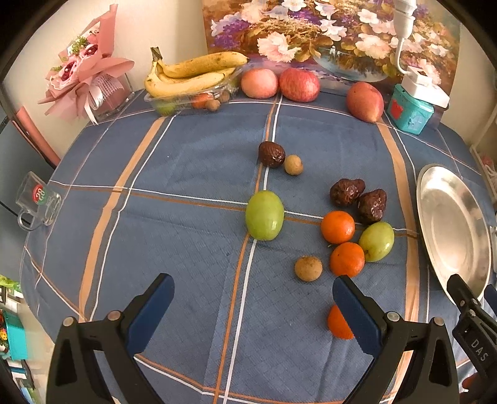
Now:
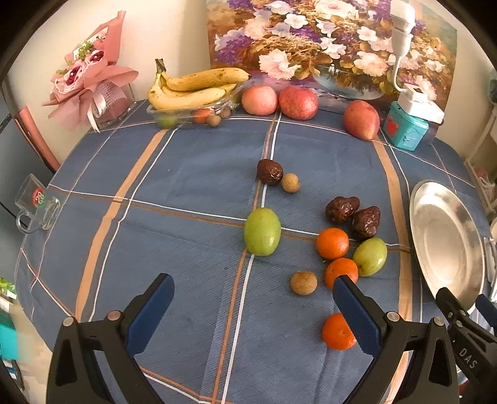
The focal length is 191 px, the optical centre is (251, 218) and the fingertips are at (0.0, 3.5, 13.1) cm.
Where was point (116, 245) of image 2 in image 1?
[117, 235]
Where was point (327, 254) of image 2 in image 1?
[332, 238]
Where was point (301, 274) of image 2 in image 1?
[306, 259]
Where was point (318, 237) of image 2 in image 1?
[322, 221]
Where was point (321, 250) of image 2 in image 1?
[326, 234]
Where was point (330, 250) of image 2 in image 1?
[335, 234]
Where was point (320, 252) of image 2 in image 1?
[325, 236]
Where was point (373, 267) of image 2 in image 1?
[380, 252]
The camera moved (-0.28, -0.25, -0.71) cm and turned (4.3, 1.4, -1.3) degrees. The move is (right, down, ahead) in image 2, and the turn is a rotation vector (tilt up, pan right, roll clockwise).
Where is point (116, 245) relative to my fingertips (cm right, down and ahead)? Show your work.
In image 1: (117, 235)
Lens distortion: too large to triangulate
Estimated depth: about 21.9 cm
Right of the camera: about -19.0 cm
Down from the camera: about 3.8 cm
From the fingertips = (right, down, depth) - fingertips = (-19.0, 3.8, 21.9) - (0.0, 3.5, 13.1) = (-19.0, 0.3, 8.8) cm
Between the fingers? no
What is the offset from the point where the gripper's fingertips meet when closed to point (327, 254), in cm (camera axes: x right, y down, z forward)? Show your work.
In image 1: (332, 238)
Lens distortion: small
Corrected for the turn = (332, 238) rotated by (-4.3, -1.4, 1.3) degrees = (327, 254)
Disparity in x = 327 - 327 = 0 px, too small to triangulate
Estimated depth: about 18.7 cm
Right of the camera: about 8.0 cm
Down from the camera: about 3.8 cm
From the fingertips = (right, down, depth) - fingertips = (8.0, 3.8, 18.7) - (0.0, 3.5, 13.1) = (8.0, 0.3, 5.6) cm
Between the fingers? no
